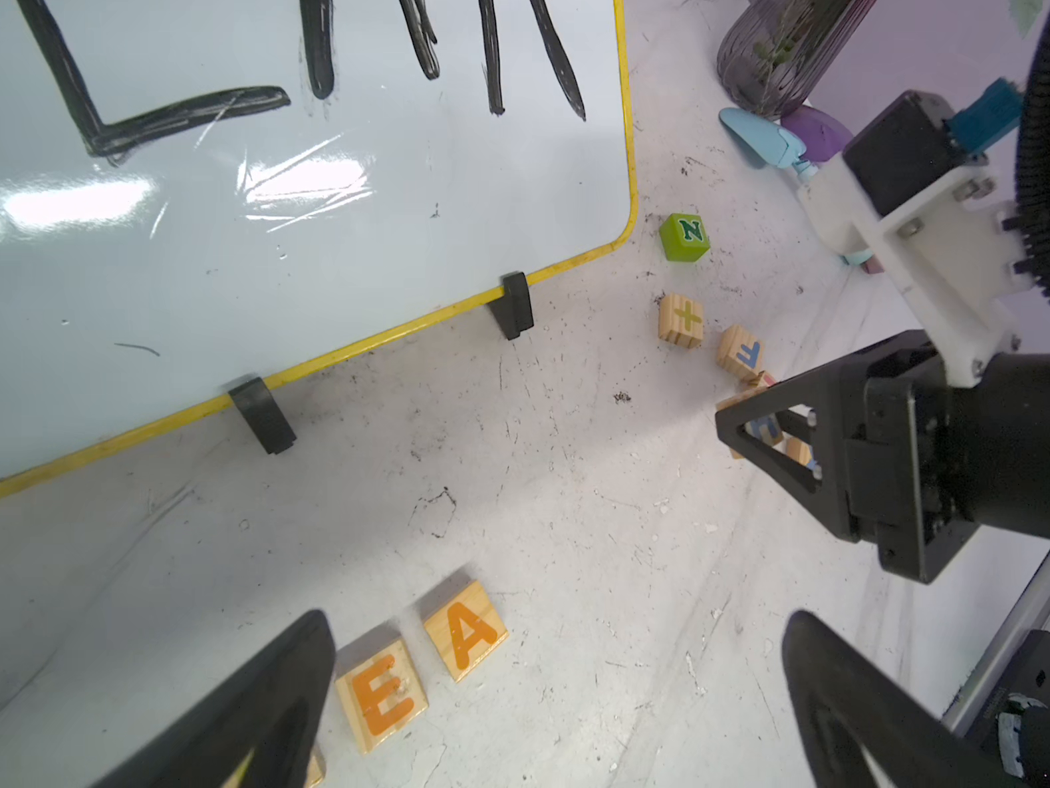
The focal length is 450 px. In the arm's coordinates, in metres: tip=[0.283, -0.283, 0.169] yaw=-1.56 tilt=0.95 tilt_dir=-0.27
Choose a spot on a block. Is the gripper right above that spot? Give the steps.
Block: pixel (465, 628)
Going straight down, the gripper lands at: (460, 619)
Offset right in the picture ~ 0.003 m
Offset up in the picture ~ -0.003 m
Picture right, in the arm's axes = (cos(yaw), sin(yaw)) = (cos(-1.56), sin(-1.56)) = (0.011, -1.000)
Picture up, in the arm's axes = (-sin(yaw), cos(yaw)) = (1.000, 0.011)
Move = offset right * picture right + offset up * picture up = 0.003 * (0.011, -1.000) + (-0.003) * (1.000, 0.011) = (-0.003, -0.003) m
New position = tip + move = (0.283, -0.283) + (-0.003, -0.003) = (0.280, -0.286) m
Length of the move = sqrt((-0.003)**2 + (-0.003)**2) = 0.004 m
Lined up (within 0.02 m)? 0.004 < 0.02, so yes
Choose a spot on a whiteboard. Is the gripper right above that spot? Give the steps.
Whiteboard: pixel (151, 279)
Going straight down, the gripper lands at: (460, 619)
Offset right in the picture ~ -0.136 m
Offset up in the picture ~ 0.113 m
Picture right, in the arm's axes = (cos(yaw), sin(yaw)) = (cos(-1.56), sin(-1.56)) = (0.011, -1.000)
Picture up, in the arm's axes = (-sin(yaw), cos(yaw)) = (1.000, 0.011)
Move = offset right * picture right + offset up * picture up = -0.136 * (0.011, -1.000) + 0.113 * (1.000, 0.011) = (0.112, 0.137) m
New position = tip + move = (0.283, -0.283) + (0.112, 0.137) = (0.395, -0.146) m
Length of the move = sqrt(0.112**2 + 0.137**2) = 0.177 m
Lined up (within 0.02 m)? 0.177 >= 0.02, so no
